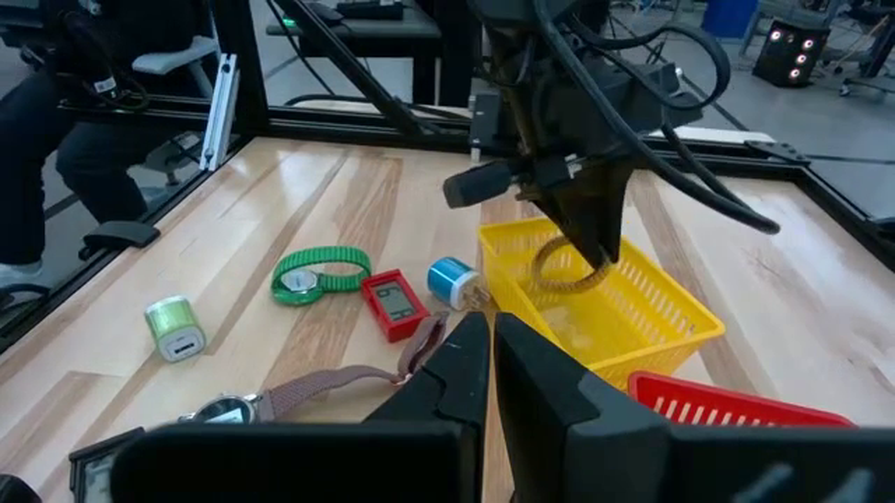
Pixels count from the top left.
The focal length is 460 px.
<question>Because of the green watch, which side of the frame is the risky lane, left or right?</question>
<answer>Left</answer>
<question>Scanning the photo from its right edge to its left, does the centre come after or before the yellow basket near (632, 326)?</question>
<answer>After</answer>
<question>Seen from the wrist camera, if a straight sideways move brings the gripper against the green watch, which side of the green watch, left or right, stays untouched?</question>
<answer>Left</answer>
